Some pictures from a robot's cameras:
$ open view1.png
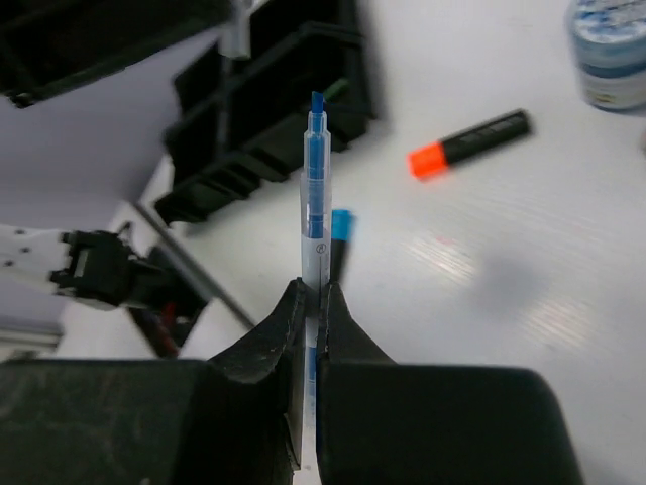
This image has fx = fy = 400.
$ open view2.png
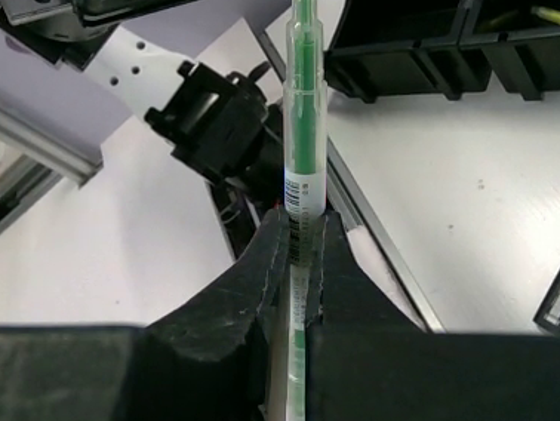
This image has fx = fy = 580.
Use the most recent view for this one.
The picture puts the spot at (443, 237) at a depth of 43.6 cm.
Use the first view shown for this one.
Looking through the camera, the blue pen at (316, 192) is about 12.2 cm away.
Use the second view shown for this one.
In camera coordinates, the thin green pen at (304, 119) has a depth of 13.0 cm.
